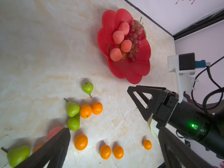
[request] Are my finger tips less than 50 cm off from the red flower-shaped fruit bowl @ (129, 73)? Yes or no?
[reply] yes
